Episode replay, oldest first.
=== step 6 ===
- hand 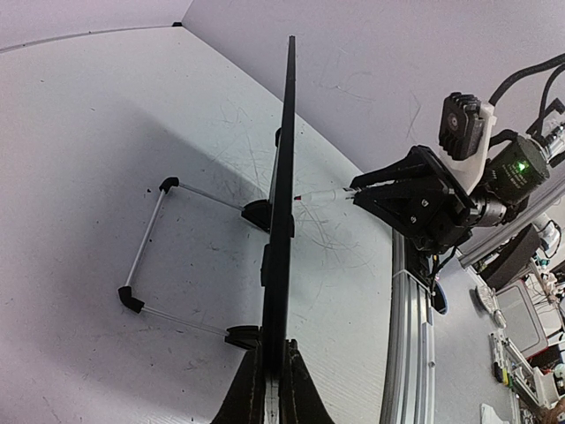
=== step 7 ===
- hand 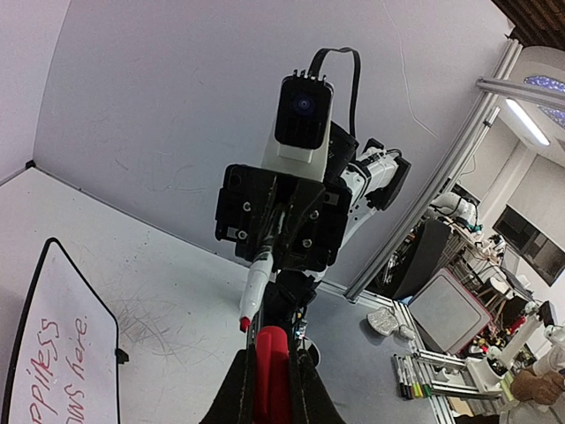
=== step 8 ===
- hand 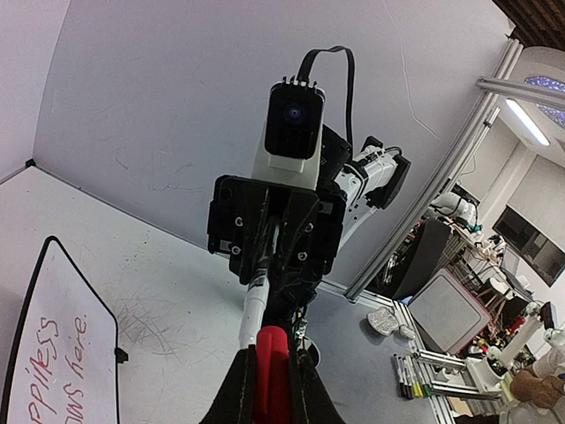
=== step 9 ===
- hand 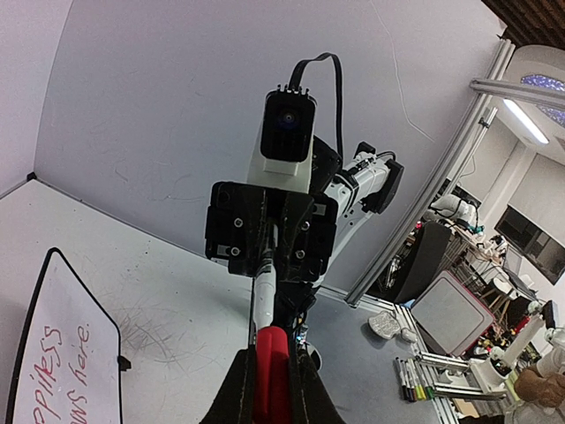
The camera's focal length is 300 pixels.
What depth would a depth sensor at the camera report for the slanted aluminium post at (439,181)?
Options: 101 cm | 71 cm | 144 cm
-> 71 cm
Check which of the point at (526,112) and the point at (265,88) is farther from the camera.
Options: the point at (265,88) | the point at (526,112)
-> the point at (526,112)
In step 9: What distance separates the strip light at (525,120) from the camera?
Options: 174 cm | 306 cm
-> 306 cm
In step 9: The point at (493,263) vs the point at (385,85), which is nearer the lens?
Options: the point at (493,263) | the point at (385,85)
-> the point at (385,85)
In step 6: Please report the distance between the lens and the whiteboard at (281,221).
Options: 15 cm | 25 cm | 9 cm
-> 9 cm
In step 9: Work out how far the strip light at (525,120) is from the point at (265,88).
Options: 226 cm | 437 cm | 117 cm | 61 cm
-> 437 cm
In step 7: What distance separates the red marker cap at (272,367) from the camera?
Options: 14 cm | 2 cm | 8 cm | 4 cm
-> 8 cm
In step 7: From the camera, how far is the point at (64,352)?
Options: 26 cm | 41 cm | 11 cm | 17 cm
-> 26 cm
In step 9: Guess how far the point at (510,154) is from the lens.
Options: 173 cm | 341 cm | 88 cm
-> 341 cm
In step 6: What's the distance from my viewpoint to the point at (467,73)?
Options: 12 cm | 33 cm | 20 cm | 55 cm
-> 55 cm
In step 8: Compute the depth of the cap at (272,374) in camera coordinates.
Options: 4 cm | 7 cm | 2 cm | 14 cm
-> 7 cm
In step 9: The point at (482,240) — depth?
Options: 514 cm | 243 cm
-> 243 cm
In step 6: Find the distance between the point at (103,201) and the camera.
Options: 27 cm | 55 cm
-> 27 cm
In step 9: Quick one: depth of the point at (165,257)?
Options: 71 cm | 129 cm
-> 71 cm
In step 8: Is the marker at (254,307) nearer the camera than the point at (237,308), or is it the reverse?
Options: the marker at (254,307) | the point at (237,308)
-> the marker at (254,307)
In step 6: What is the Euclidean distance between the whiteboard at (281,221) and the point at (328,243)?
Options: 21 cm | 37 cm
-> 37 cm
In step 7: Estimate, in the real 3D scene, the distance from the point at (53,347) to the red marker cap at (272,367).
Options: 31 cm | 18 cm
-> 31 cm
